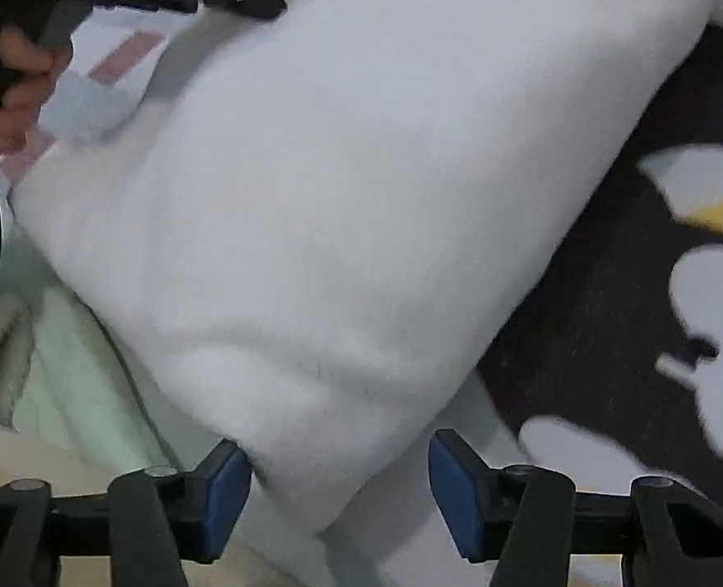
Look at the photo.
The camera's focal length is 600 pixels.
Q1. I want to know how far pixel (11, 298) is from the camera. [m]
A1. 0.345

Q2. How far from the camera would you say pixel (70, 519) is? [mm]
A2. 83

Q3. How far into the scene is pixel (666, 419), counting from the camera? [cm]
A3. 19.8

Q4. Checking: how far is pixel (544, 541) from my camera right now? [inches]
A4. 2.9

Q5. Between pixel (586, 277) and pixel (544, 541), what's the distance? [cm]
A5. 18.2

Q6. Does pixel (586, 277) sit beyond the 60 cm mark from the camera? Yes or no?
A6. No

